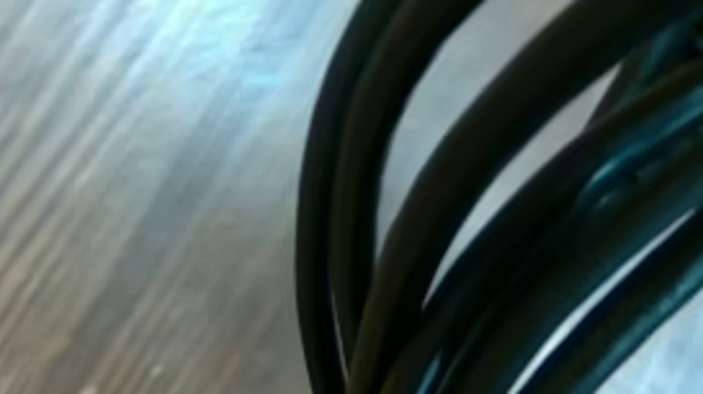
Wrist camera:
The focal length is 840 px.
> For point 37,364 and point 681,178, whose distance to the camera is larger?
point 37,364
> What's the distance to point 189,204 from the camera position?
0.230 m
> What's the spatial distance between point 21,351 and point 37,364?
0.005 m
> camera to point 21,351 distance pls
0.228 m
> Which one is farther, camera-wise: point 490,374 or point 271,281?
point 271,281
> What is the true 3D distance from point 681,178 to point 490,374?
0.025 m
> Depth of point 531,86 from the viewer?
0.078 m
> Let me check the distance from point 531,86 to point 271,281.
0.163 m
